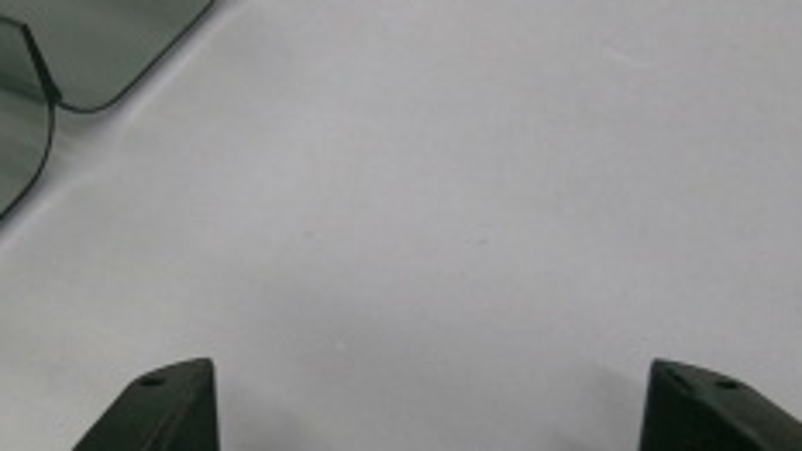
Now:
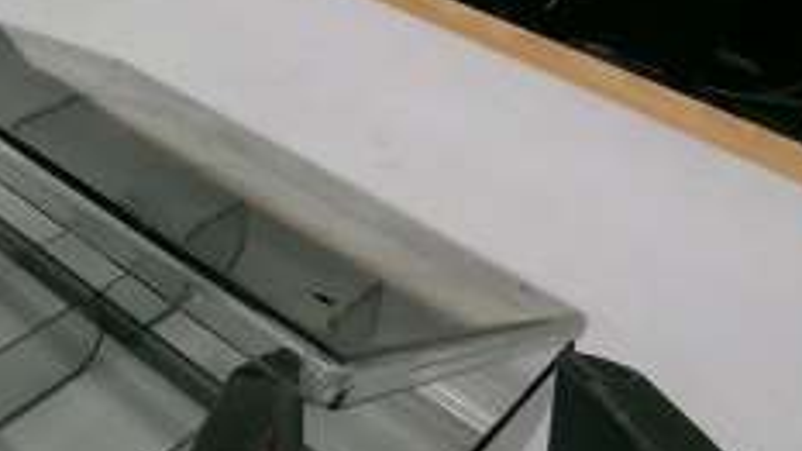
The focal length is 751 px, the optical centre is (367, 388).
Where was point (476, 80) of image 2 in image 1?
out of view
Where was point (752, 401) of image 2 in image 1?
out of view
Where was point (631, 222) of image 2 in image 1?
out of view
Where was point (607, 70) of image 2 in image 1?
out of view
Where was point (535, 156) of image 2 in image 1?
out of view
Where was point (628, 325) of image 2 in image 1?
out of view
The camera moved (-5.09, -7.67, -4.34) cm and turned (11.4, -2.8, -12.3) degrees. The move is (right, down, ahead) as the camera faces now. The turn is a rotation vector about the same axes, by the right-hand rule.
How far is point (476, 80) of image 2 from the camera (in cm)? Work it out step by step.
In image 1: out of view, so can't triangulate
Depth by eye ≈ 36.7 cm
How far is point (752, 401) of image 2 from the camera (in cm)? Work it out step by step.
In image 1: out of view, so can't triangulate
Depth by eye ≈ 24.4 cm
